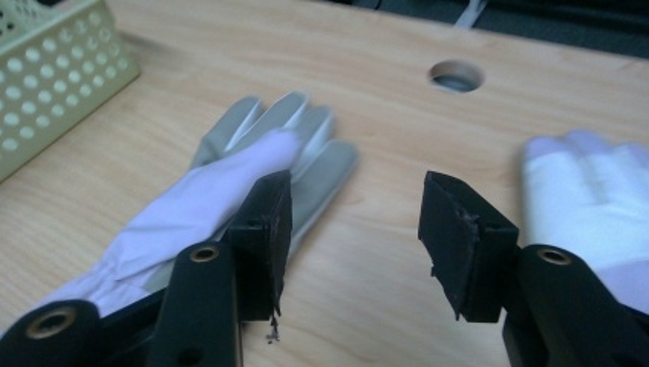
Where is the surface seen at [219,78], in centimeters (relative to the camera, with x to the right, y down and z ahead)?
(-10.7, -10.7, 33.9)

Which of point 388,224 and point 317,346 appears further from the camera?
point 388,224

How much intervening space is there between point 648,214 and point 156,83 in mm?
403

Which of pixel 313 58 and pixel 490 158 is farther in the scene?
pixel 313 58

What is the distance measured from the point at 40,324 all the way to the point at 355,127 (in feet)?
0.84

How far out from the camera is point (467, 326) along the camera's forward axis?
0.617 ft

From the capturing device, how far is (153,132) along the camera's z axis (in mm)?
300

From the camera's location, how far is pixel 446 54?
13.34 inches

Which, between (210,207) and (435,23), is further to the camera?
(435,23)

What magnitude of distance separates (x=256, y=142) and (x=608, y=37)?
5.539ft

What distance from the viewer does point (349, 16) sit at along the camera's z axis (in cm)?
39.6

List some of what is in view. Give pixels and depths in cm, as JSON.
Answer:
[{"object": "tabletop", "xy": [458, 78], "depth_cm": 31.7}]

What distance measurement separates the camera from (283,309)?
0.20m

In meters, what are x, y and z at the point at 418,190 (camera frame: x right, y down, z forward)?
(0.069, 0.005, 0.244)

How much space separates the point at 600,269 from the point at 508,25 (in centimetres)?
155.4

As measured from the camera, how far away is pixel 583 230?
178mm

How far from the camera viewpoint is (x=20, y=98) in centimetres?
26.5

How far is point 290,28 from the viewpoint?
1.272 ft
